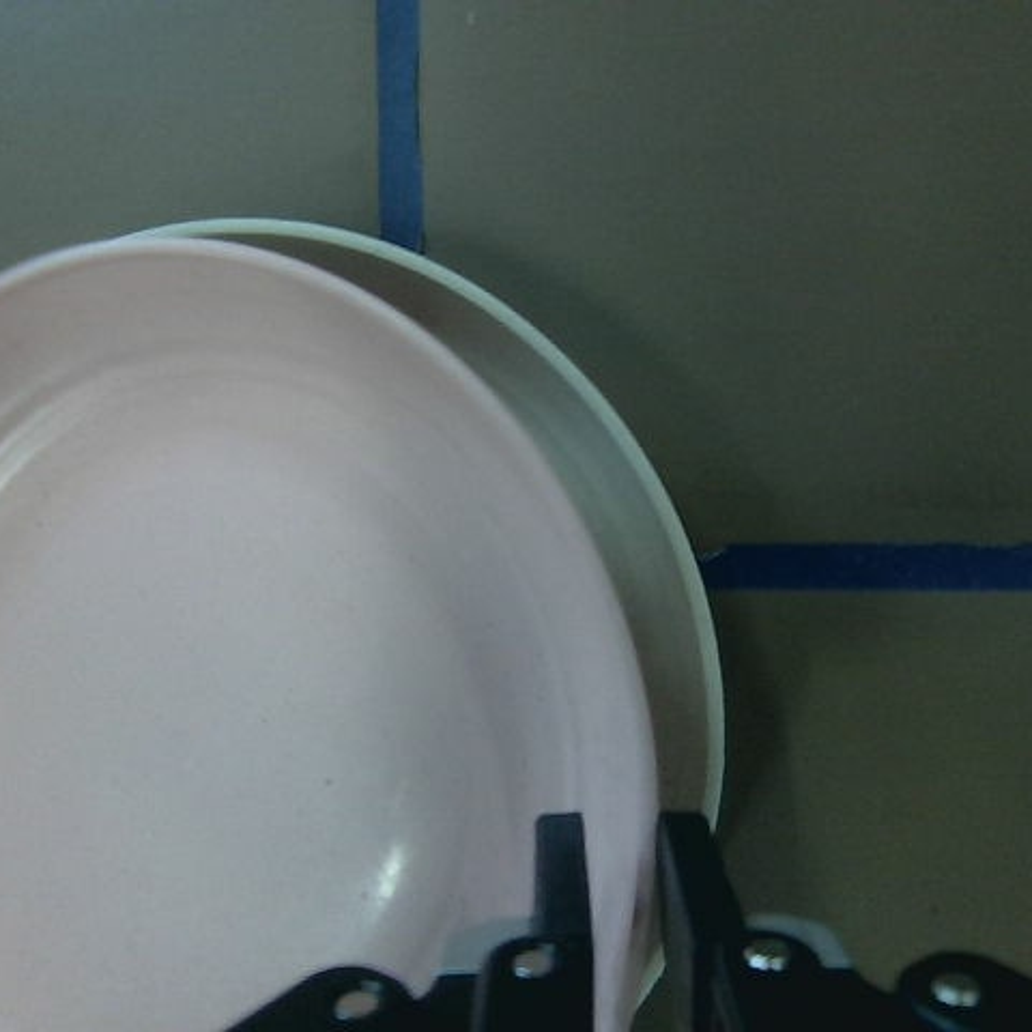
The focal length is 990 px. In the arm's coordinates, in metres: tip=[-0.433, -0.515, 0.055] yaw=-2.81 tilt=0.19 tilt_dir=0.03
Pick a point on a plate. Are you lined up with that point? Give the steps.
Plate: at (239, 643)
Where the gripper would land: (619, 864)
Gap right in the image ≈ -0.083 m
Gap up in the image ≈ 0.030 m
Image right, in the arm's axes = (cos(yaw), sin(yaw)) = (cos(-2.81), sin(-2.81)) = (-0.946, -0.326)
Image up, in the arm's axes = (-sin(yaw), cos(yaw)) = (0.326, -0.946)
Move = gap right × image right + gap up × image up = -0.083 × (-0.946, -0.326) + 0.030 × (0.326, -0.946) = (0.088, -0.001) m
Goal = tip + move = (-0.433, -0.515) + (0.088, -0.001) = (-0.345, -0.516) m
Length of the move = √(0.088² + (-0.001)²) = 0.088 m
Lined up (within 0.02 m)? 0.088 ≥ 0.02, so no
